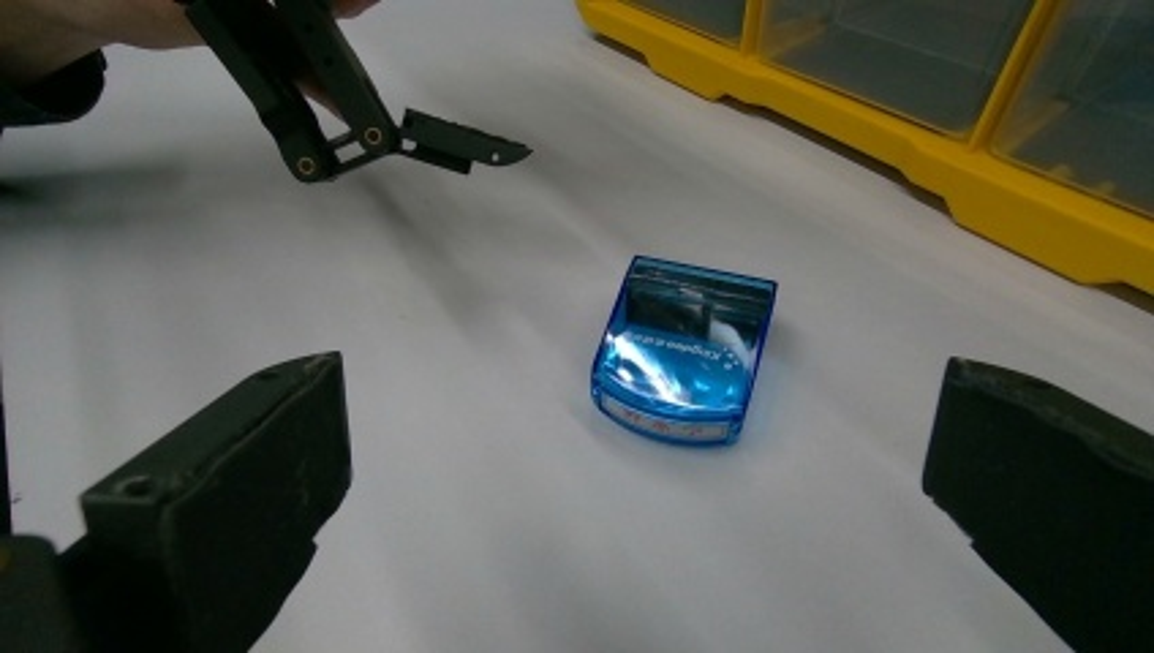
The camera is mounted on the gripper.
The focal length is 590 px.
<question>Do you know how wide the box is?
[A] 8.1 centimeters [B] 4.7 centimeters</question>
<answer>[B]</answer>
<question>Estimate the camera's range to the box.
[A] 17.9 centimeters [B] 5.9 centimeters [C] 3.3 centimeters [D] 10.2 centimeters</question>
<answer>[A]</answer>
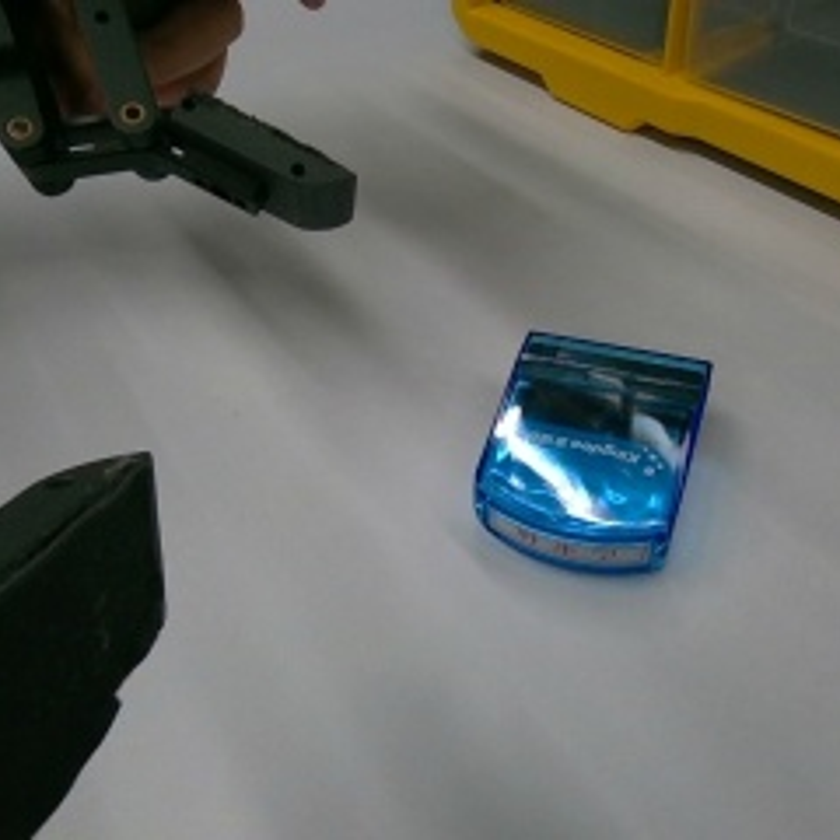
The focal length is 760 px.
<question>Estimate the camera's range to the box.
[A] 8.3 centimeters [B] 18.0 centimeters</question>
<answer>[B]</answer>
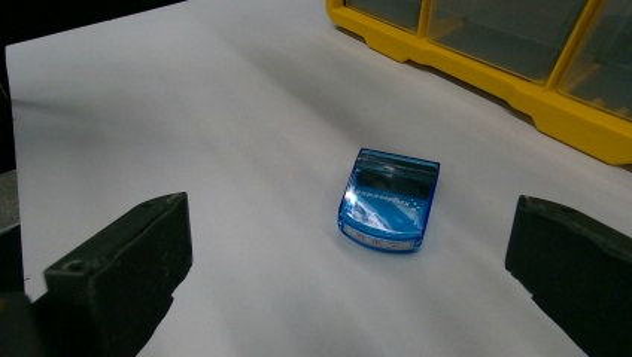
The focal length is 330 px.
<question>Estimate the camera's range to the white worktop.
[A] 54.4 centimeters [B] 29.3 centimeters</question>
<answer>[B]</answer>
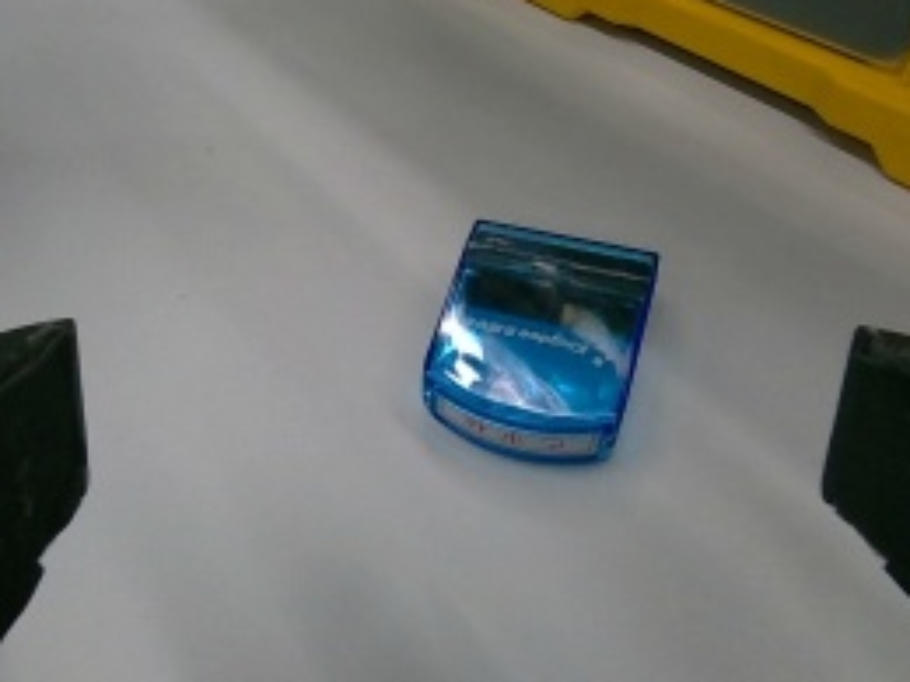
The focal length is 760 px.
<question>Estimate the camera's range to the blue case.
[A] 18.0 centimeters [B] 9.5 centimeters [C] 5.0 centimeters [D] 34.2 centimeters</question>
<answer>[A]</answer>
